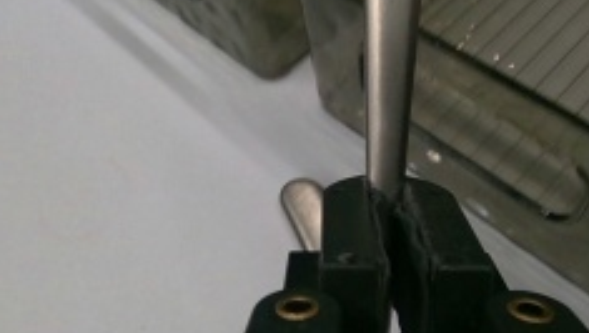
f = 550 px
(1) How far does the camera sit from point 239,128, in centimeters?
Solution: 24.0 centimeters
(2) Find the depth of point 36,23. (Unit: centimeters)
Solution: 30.2 centimeters
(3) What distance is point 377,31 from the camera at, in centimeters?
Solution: 8.2 centimeters
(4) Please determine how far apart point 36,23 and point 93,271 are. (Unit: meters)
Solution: 0.158 meters
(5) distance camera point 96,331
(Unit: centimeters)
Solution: 20.2 centimeters
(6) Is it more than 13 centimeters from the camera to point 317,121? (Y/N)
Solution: Y
